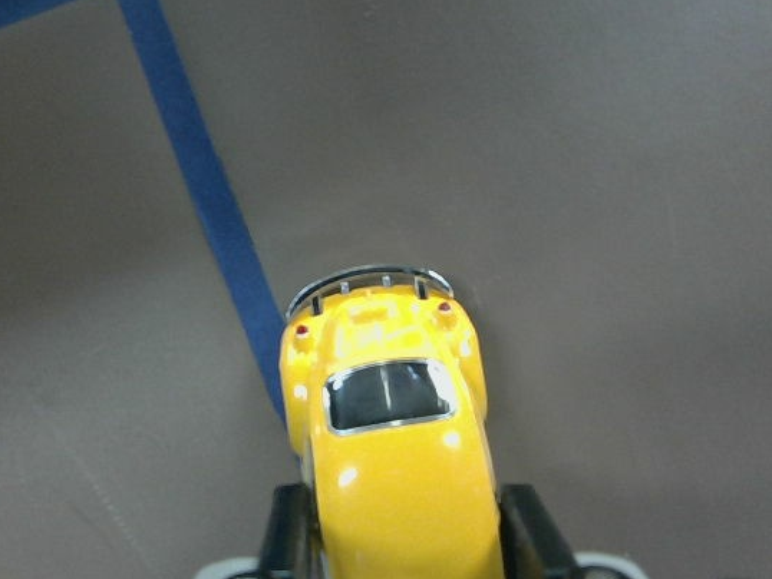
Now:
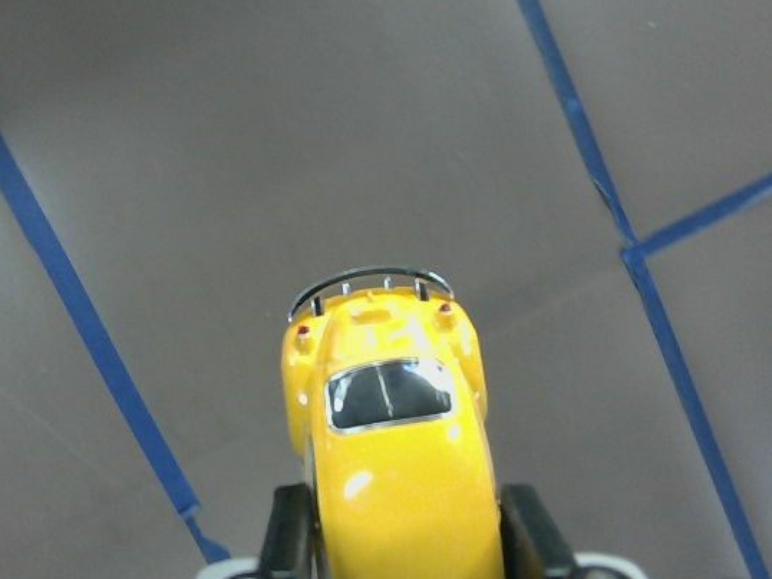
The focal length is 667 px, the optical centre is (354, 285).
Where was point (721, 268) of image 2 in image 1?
out of view
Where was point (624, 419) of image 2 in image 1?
out of view
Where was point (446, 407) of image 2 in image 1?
moved
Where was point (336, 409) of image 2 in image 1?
moved
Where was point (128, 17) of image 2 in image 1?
[459, 66]
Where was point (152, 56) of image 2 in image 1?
[490, 128]
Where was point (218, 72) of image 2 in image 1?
[590, 158]
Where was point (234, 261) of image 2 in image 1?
[582, 463]
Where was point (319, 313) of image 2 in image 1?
moved
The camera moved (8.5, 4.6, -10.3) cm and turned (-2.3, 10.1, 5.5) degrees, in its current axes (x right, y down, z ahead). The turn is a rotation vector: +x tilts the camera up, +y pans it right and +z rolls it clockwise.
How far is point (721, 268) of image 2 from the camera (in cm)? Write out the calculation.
In image 1: out of view, so can't triangulate
Depth by eye ≈ 33.9 cm
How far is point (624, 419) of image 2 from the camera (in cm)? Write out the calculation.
In image 1: out of view, so can't triangulate
Depth by eye ≈ 33.4 cm
